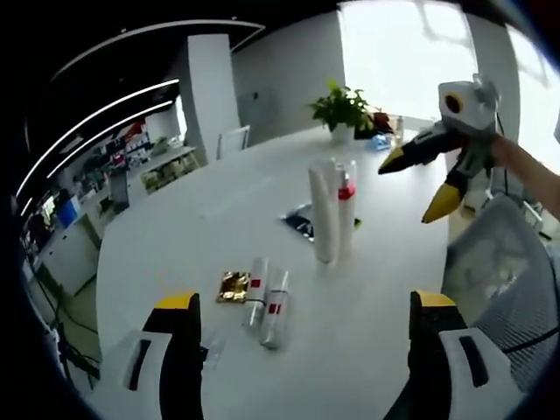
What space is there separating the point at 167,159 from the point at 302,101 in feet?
6.552

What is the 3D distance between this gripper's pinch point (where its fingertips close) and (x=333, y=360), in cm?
14.9

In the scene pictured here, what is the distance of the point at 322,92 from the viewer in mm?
2097

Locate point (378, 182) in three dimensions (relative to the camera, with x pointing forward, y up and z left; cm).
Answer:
(54.7, 10.5, -25.6)

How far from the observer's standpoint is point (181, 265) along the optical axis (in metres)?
0.340

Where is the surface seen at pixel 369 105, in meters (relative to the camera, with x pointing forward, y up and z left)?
(0.882, 0.637, -0.415)

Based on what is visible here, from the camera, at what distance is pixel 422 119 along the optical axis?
5.073 feet

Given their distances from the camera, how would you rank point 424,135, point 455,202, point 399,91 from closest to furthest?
point 455,202
point 424,135
point 399,91

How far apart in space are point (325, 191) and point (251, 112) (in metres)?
3.271

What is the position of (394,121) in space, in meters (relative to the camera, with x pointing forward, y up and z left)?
(1.350, 0.845, -0.863)

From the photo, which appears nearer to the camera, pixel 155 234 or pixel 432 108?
pixel 155 234

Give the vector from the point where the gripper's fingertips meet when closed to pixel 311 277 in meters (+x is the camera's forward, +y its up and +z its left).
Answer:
(0.169, -0.053, -0.025)

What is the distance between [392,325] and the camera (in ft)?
0.658

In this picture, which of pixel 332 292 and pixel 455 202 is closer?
pixel 455 202

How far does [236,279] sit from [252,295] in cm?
7.2

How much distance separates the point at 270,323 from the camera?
0.676 feet

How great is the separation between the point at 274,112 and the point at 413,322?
310.8 cm

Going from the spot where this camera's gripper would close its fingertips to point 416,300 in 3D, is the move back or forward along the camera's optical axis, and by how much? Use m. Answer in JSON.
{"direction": "back", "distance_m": 0.038}

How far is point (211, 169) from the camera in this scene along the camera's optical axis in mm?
903

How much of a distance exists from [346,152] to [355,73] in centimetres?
176.7

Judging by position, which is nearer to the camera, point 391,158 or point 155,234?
point 391,158

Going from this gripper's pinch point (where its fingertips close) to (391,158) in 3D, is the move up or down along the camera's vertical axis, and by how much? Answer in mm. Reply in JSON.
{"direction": "up", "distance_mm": 127}

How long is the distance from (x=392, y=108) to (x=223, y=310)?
95.26 inches

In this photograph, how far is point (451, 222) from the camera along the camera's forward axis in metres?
0.343

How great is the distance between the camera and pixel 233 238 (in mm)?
402

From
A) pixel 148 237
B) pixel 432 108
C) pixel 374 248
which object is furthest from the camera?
pixel 432 108

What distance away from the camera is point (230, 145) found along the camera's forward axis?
1.185 metres
